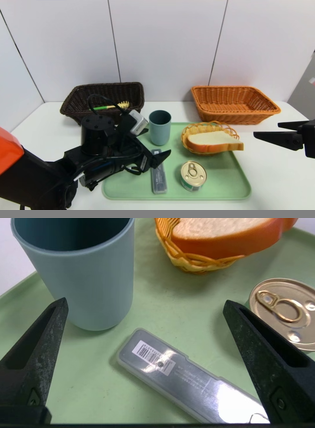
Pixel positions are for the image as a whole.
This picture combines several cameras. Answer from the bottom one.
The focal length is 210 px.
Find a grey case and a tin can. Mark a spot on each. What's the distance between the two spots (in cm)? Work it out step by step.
Grey case: pixel (190, 381), depth ~ 15.8 cm
Tin can: pixel (294, 313), depth ~ 16.4 cm
Offset in the image plane ~ 9.9 cm
Depth offset = 16.4 - 15.8 = 0.6 cm
Straight-line distance = sqrt(offset in the image plane**2 + depth offset**2) = sqrt(9.9**2 + 0.6**2) = 9.9 cm
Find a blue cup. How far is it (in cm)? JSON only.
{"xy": [83, 255], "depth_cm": 10.5}
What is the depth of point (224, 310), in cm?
12.1
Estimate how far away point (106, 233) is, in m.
0.165
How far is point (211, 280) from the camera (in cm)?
22.5
